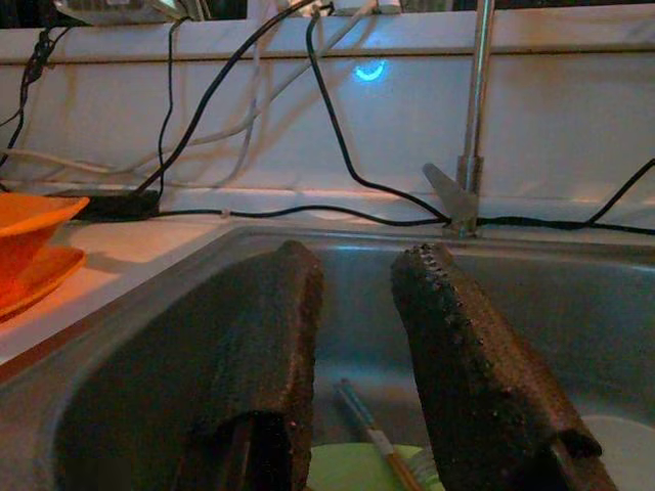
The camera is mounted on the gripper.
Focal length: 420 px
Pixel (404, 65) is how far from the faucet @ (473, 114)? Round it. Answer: approximately 4 in
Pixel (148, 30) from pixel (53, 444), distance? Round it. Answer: approximately 19 in
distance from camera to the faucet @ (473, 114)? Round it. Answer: approximately 17 in
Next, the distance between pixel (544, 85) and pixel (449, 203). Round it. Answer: approximately 7 in
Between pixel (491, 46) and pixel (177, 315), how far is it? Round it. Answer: approximately 16 in
